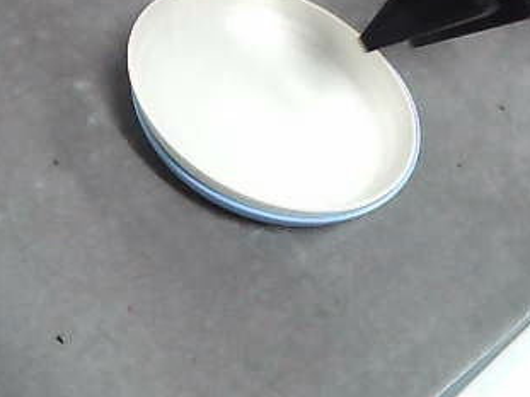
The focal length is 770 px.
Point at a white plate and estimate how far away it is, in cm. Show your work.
Location: (261, 92)
Edges: (136, 21), (405, 183)
Span in the image = sqrt((405 - 136)**2 + (183 - 21)**2) = 314 px
True span ~ 20.4 cm
Depth = focal length * true span / span in the image = 770 * 20.4 / 314 = 50.0 cm
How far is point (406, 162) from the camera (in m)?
0.506
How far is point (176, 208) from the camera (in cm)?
48.2
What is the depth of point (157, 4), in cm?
51.8
